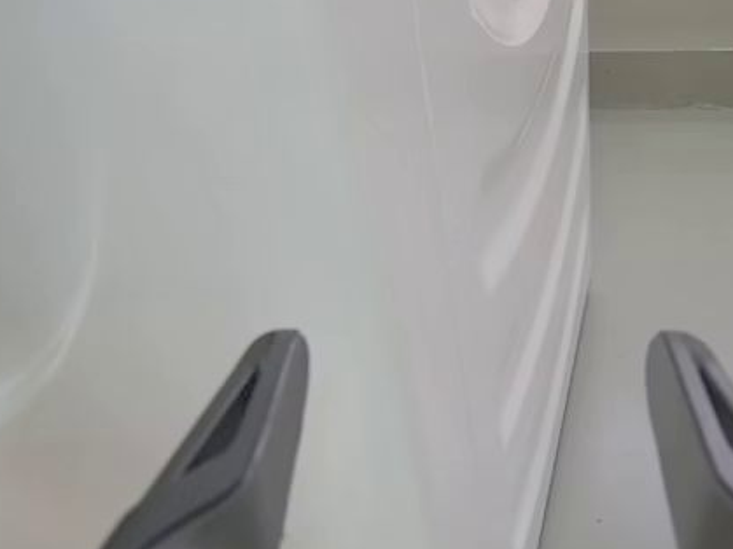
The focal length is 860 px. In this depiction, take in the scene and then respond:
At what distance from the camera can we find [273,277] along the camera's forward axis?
9.58 inches

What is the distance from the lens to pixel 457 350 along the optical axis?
30.7 cm

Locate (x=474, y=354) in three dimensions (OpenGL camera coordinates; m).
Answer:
(0.043, -0.032, -0.335)

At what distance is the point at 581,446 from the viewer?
1.967 feet

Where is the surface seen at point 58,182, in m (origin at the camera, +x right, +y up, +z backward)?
(-0.092, 0.028, -0.270)

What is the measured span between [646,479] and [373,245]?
417mm

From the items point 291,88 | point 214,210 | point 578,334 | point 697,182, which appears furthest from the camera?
point 697,182

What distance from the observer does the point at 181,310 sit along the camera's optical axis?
26.3 cm

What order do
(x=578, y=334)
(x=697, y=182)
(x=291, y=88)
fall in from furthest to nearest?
1. (x=697, y=182)
2. (x=578, y=334)
3. (x=291, y=88)

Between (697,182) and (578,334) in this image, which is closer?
(578,334)

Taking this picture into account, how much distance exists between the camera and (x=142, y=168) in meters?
0.234

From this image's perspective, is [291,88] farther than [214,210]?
No

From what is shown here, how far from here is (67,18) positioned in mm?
234

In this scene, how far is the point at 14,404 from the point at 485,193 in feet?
0.635

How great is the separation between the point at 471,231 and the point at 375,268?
9.7 centimetres

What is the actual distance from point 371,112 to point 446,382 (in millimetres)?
114

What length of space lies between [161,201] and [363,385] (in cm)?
7.9

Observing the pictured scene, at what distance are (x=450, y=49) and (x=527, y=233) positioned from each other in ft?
0.554

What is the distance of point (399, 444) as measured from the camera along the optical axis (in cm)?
27.3

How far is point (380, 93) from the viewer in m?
0.221

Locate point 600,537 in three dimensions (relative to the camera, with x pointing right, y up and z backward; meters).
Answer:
(0.151, -0.170, -0.537)

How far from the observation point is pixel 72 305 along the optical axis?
0.282m
